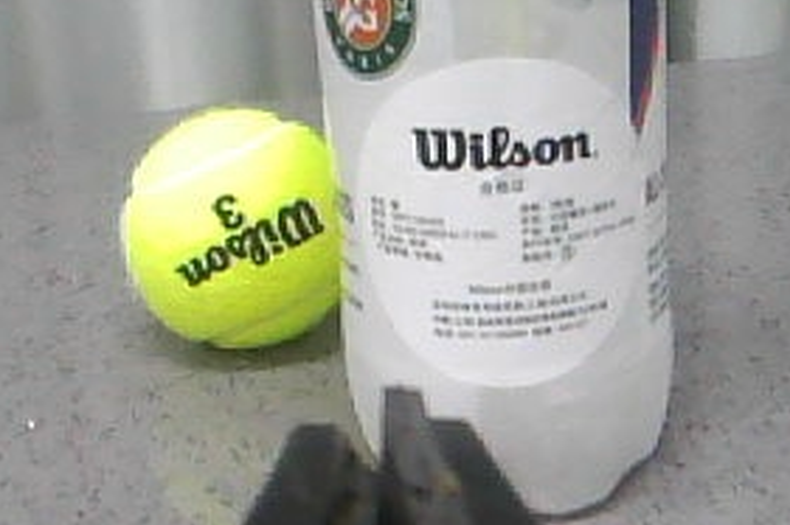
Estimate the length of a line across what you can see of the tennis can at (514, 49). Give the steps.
Actual size ≈ 7.1 cm
Edge pixels: (317, 54), (665, 46)
Size in the image = √((665 − 317)² + (54 − 46)²) = 348 px
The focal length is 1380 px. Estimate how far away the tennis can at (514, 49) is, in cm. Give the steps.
Depth = focal length × actual size ÷ size in the image = 1380 × 7.1 ÷ 348 = 28.2 cm
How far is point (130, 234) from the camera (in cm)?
37.9
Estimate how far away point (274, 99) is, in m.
0.67
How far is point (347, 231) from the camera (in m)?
0.30
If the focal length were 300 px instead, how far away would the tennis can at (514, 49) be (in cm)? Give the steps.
Depth = focal length × actual size ÷ size in the image = 300 × 7.1 ÷ 348 = 6.1 cm
